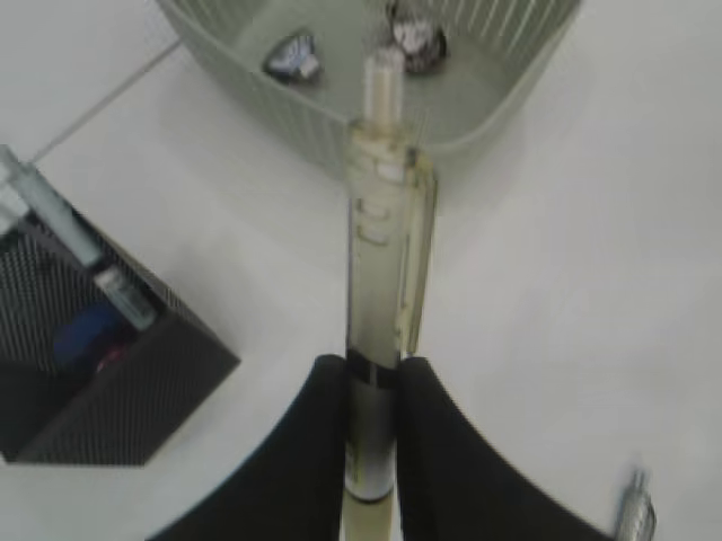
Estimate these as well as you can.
As the crow flies, the cream-bodied pen at pixel column 379, row 271 to the spot at column 7, row 201 is 33cm.
A string stretched from the spot at column 62, row 121 to the spot at column 474, row 104 would measure 26cm.
Between the spot at column 100, row 191 and the cream-bodied pen at pixel column 379, row 271, the one lying at greater depth is the spot at column 100, row 191.
Relative to the camera, the spot at column 79, row 325 sits at a depth of 27cm.
